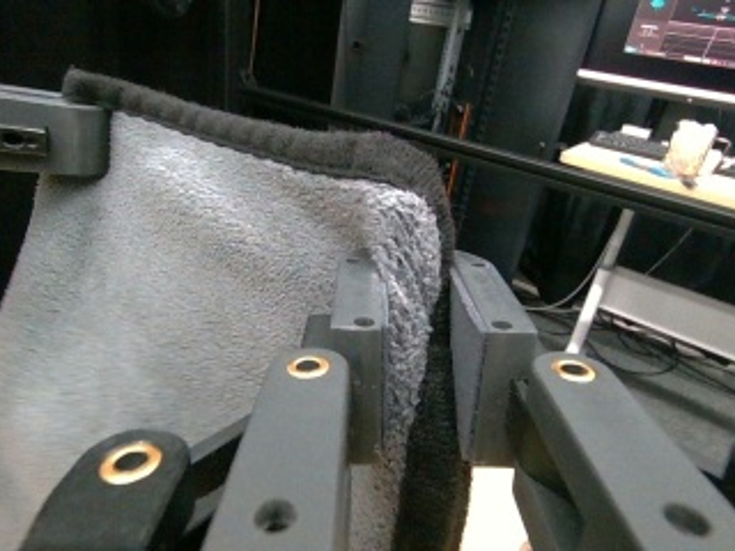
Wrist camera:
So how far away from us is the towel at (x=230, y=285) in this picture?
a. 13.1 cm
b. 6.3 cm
a

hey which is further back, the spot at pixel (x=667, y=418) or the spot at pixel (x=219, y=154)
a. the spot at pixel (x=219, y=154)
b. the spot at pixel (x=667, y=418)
b

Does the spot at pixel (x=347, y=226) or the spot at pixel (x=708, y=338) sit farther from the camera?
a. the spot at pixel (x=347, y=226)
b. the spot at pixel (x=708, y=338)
b

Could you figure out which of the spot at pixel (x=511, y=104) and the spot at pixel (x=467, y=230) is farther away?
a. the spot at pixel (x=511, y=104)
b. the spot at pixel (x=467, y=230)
b

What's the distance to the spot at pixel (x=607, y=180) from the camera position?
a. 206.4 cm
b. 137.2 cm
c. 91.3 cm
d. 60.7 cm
c

